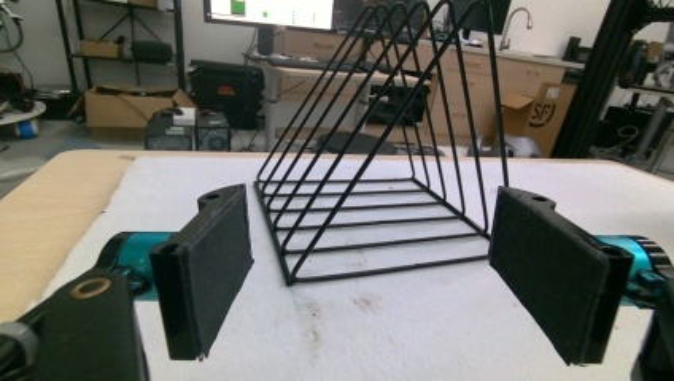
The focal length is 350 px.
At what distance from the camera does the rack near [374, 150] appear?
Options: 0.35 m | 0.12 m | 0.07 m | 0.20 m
0.20 m
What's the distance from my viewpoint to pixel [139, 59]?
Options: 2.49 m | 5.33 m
2.49 m
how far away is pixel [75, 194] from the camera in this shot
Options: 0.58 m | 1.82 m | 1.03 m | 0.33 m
0.33 m
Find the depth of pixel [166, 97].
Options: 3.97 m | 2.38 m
2.38 m
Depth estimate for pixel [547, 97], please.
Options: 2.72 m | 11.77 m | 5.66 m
2.72 m
